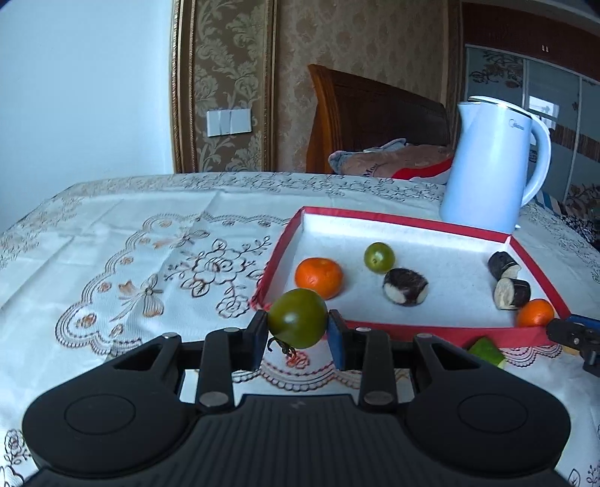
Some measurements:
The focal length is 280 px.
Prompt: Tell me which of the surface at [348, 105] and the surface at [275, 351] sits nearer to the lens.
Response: The surface at [275, 351]

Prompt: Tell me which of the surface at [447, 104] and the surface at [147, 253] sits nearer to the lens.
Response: The surface at [147, 253]

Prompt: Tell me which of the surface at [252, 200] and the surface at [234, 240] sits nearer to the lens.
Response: The surface at [234, 240]

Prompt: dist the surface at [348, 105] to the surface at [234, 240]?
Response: About 1.109 m

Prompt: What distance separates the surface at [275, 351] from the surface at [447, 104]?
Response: About 2.888 m

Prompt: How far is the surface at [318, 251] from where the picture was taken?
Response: About 0.327 m

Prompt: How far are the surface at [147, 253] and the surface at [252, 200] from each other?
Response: About 0.207 m

